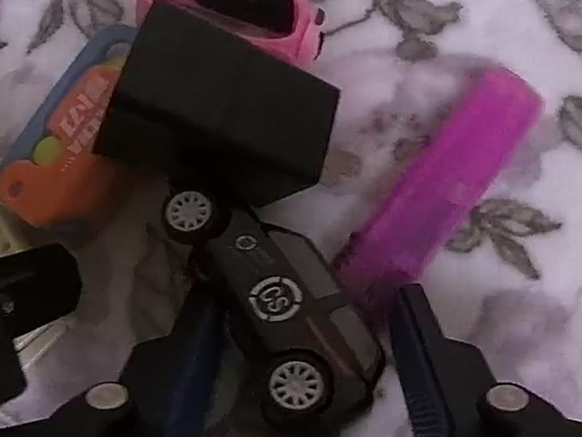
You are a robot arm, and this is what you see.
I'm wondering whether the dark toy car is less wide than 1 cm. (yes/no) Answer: No.
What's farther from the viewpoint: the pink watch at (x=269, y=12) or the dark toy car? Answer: The pink watch.
